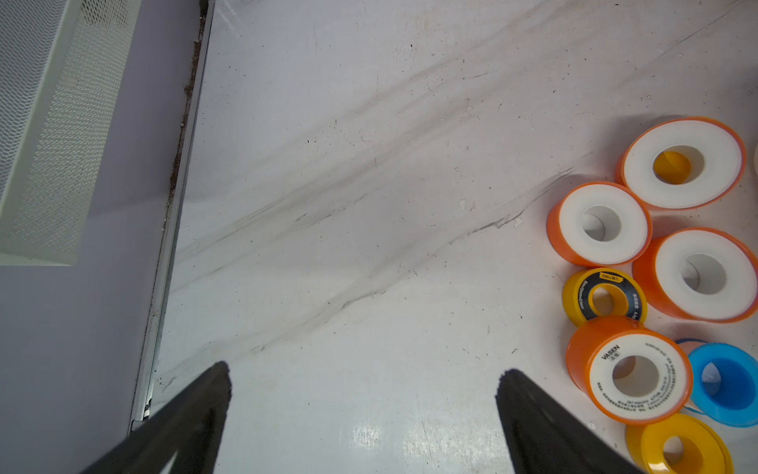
In the frame, the white perforated-metal basket at pixel (64, 42) relative to the black-and-yellow spool at pixel (612, 280) is on the left.
The answer for where the white perforated-metal basket at pixel (64, 42) is vertically in the image relative to the black-and-yellow spool at pixel (612, 280) is up.
To place the orange spool at pixel (627, 366) at the white perforated-metal basket at pixel (64, 42), the robot would have to move it horizontally to the left in the image.
Looking at the image, the white perforated-metal basket at pixel (64, 42) is positioned relative to the orange spool at pixel (627, 366) in this vertical direction: up.
